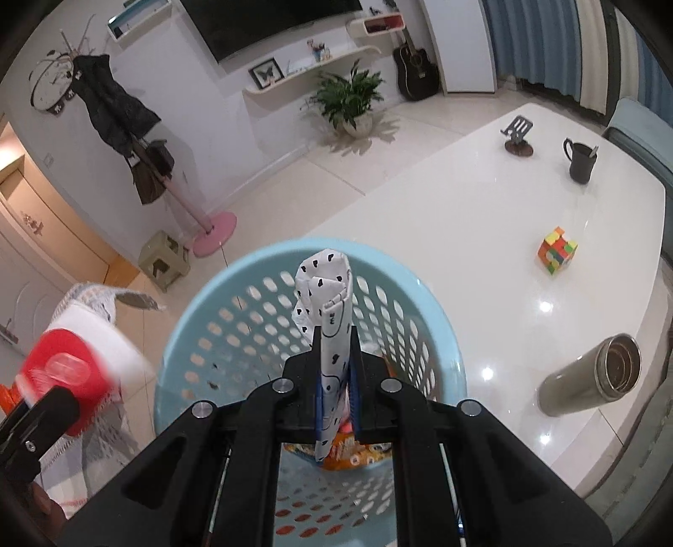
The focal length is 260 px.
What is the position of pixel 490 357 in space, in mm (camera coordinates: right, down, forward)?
(231, 125, 327)

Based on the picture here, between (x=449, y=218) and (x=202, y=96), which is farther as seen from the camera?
(x=202, y=96)

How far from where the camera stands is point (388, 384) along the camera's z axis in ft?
0.270

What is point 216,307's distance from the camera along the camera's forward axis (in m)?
0.246

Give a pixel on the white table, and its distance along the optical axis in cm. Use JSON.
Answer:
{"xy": [442, 219], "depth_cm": 49.6}

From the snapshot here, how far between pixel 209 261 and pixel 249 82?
114.7 cm

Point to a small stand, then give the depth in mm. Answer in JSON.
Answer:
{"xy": [518, 136], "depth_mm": 490}

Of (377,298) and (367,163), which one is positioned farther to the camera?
(367,163)

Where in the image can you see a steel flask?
(591, 375)

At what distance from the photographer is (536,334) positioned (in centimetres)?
31.2

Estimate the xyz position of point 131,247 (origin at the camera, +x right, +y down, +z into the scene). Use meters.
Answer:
(-1.488, -0.190, 1.437)

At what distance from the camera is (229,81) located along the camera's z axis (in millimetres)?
1151

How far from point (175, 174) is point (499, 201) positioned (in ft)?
5.629

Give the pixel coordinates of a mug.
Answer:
[581, 162]

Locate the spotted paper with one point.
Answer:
(326, 303)

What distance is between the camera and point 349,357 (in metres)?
0.102

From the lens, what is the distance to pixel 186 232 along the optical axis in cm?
162.9

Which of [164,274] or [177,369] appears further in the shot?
[164,274]

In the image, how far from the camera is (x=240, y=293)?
25.3 cm

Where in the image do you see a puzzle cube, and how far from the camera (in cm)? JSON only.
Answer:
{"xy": [556, 250], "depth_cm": 32.5}

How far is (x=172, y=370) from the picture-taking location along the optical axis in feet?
0.692

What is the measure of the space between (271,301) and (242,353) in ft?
0.263

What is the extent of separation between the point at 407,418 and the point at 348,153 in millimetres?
1663
